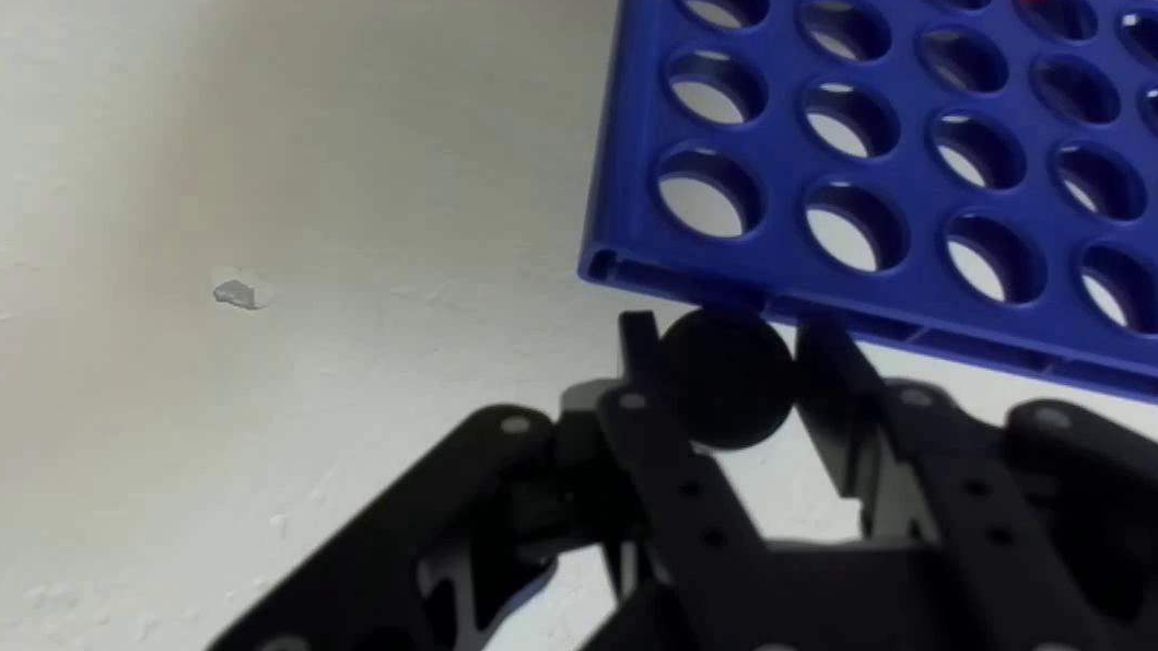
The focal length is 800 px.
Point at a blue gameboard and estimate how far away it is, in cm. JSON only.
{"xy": [783, 209], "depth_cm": 17.5}
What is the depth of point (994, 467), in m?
0.101
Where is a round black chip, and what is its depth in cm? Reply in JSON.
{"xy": [729, 384], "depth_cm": 16.9}
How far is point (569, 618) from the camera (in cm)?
25.8
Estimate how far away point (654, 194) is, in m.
0.168
